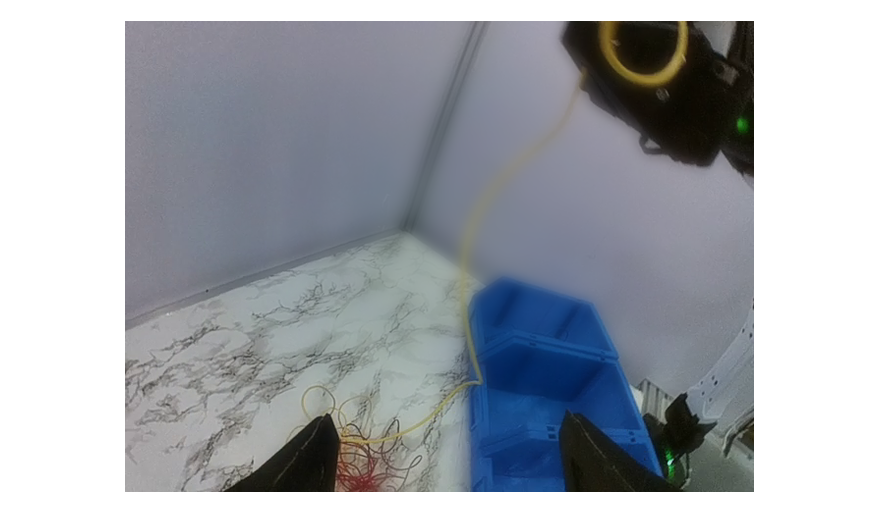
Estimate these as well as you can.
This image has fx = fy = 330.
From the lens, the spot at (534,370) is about forty-eight centimetres away.
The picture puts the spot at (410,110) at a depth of sixty-six centimetres.
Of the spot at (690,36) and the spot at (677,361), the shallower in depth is the spot at (690,36).
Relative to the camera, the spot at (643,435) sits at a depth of thirty-six centimetres.
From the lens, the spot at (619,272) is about sixty-four centimetres away.
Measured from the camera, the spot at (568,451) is eight centimetres away.
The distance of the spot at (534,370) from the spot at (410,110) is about fifty-seven centimetres.
